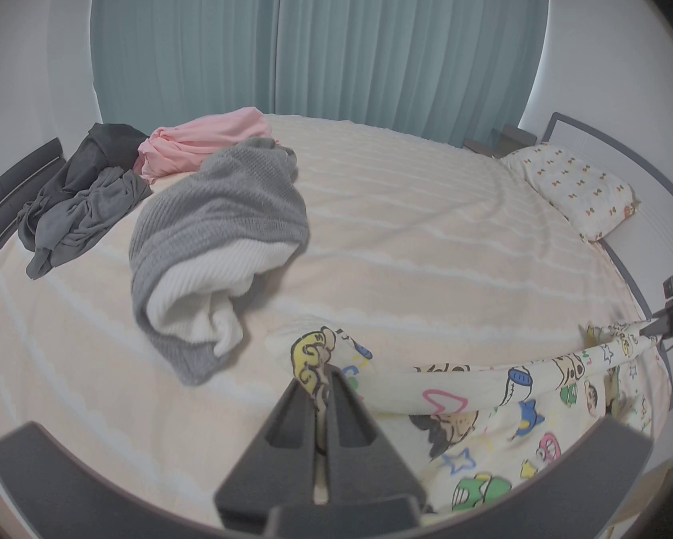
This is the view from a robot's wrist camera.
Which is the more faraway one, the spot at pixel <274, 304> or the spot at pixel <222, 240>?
spot at pixel <274, 304>
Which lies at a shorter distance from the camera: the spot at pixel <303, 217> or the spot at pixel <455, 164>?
spot at pixel <303, 217>
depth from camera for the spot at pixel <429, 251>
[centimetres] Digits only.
25.2
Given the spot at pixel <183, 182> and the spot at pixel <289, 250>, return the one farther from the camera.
spot at pixel <289, 250>
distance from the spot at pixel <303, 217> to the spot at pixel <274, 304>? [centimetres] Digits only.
10.1
